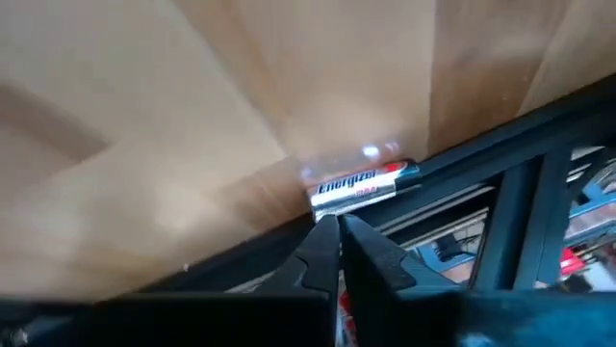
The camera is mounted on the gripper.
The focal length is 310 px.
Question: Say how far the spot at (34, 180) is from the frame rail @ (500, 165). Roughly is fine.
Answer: Roughly 0.17 m

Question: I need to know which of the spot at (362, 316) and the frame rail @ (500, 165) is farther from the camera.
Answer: The frame rail @ (500, 165)

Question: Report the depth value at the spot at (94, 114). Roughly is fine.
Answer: Roughly 0.07 m

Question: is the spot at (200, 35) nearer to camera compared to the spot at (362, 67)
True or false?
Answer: True

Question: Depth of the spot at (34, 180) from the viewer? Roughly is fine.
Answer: Roughly 0.08 m

